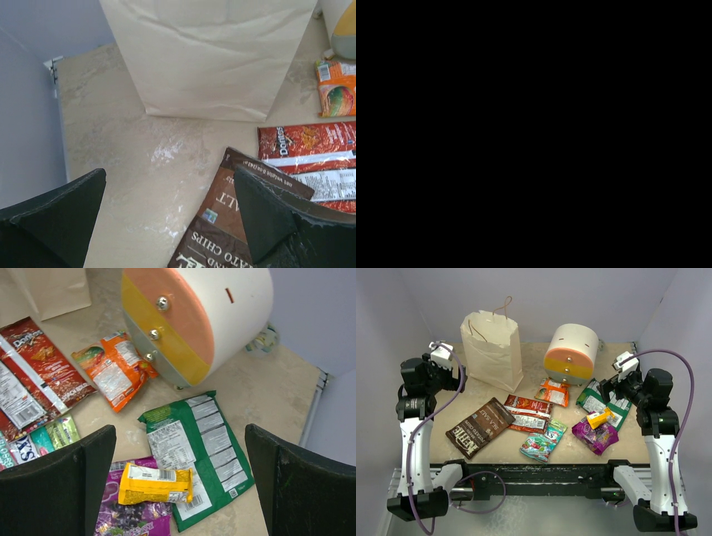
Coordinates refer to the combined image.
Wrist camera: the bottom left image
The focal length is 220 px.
To line up with the yellow-orange box near x=156, y=483, the gripper must shift left.
The lateral correction needed for the green-white packet near x=200, y=452 is to the right.
The forward offset of the yellow-orange box near x=156, y=483 from the gripper's fingertips along the gripper's axis is 1.8 in.
The green-white packet near x=200, y=452 lies ahead of the gripper tips, along the gripper axis, by 5.0 in.
